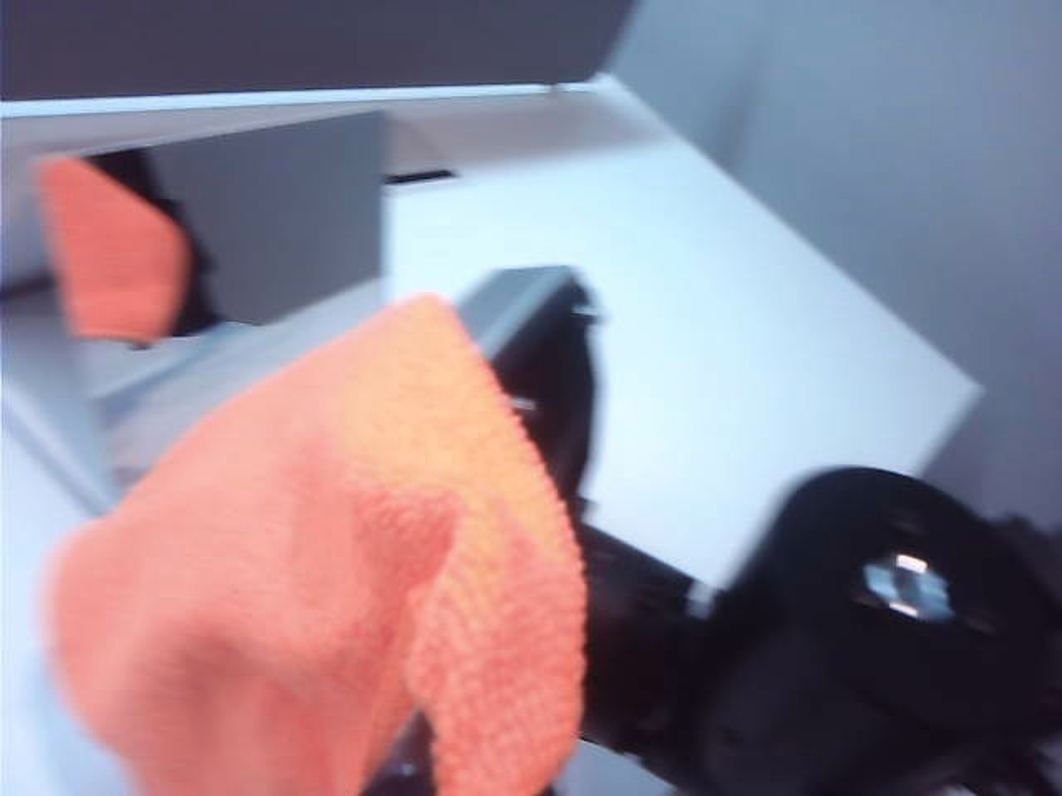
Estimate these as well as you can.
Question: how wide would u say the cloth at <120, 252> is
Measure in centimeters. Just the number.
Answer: 5.9

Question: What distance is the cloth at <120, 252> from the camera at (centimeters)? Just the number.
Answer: 33.8

